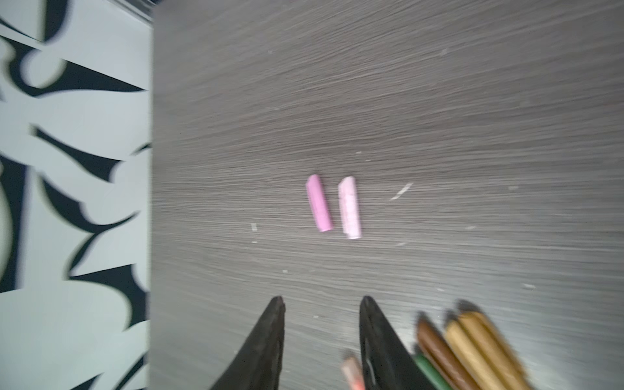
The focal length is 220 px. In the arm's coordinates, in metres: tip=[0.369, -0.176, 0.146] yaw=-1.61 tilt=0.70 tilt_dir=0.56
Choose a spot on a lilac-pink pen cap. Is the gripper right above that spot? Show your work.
Lilac-pink pen cap: at (313, 186)
Going straight down, the gripper lands at: (375, 253)
Error right in the image ≈ -0.065 m
Error up in the image ≈ 0.065 m
Image right, in the arm's axes = (cos(yaw), sin(yaw)) = (cos(-1.61), sin(-1.61)) = (-0.039, -0.999)
Image up, in the arm's axes = (-sin(yaw), cos(yaw)) = (0.999, -0.039)
Move = error right · image right + error up · image up = -0.065 · (-0.039, -0.999) + 0.065 · (0.999, -0.039) = (0.067, 0.062) m
New position = tip + move = (0.369, -0.176) + (0.067, 0.062) = (0.436, -0.114) m
Length of the move = √(0.067² + 0.062²) = 0.091 m
Lined up (within 0.02 m)? 0.091 ≥ 0.02, so no
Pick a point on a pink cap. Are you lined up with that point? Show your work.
Pink cap: at (347, 194)
Going straight down, the gripper lands at: (375, 253)
Error right in the image ≈ -0.024 m
Error up in the image ≈ 0.055 m
Image right, in the arm's axes = (cos(yaw), sin(yaw)) = (cos(-1.61), sin(-1.61)) = (-0.039, -0.999)
Image up, in the arm's axes = (-sin(yaw), cos(yaw)) = (0.999, -0.039)
Move = error right · image right + error up · image up = -0.024 · (-0.039, -0.999) + 0.055 · (0.999, -0.039) = (0.056, 0.022) m
New position = tip + move = (0.369, -0.176) + (0.056, 0.022) = (0.425, -0.154) m
Length of the move = √(0.056² + 0.022²) = 0.060 m
Lined up (within 0.02 m)? 0.060 ≥ 0.02, so no
